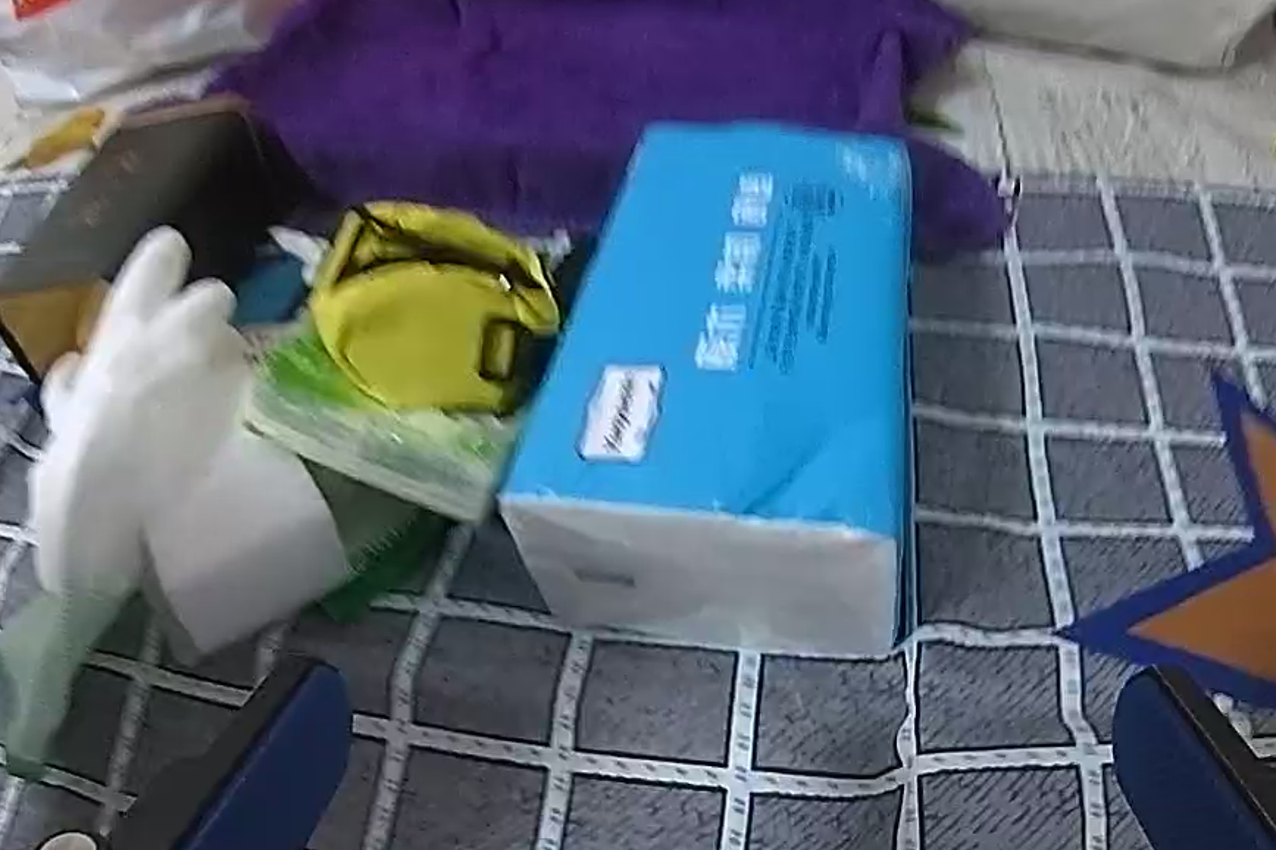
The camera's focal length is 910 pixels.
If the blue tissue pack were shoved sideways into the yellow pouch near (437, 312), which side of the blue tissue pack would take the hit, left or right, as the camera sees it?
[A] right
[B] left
B
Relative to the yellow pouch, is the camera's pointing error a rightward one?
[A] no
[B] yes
B
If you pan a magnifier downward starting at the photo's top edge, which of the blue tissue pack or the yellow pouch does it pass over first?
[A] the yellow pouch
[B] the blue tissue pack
A
